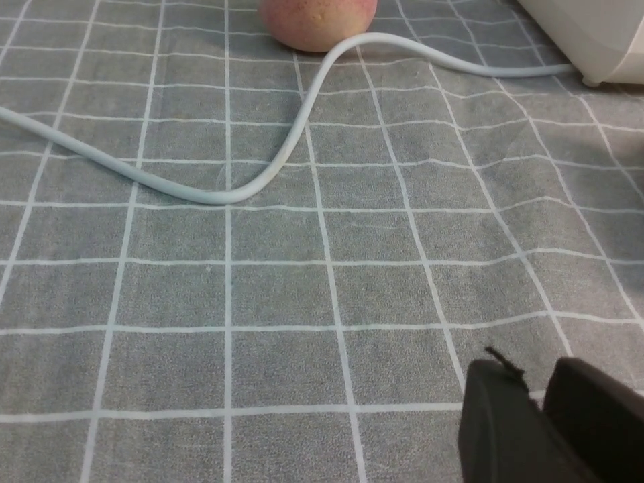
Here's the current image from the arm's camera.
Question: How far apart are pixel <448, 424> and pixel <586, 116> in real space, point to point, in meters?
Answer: around 0.264 meters

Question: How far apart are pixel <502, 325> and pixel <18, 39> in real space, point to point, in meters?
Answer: around 0.334 meters

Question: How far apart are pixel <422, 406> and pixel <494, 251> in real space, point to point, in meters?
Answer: around 0.106 meters

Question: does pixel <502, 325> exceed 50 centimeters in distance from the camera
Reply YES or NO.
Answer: NO

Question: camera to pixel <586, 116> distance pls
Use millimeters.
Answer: around 410 millimeters

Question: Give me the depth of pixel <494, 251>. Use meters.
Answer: around 0.313 meters

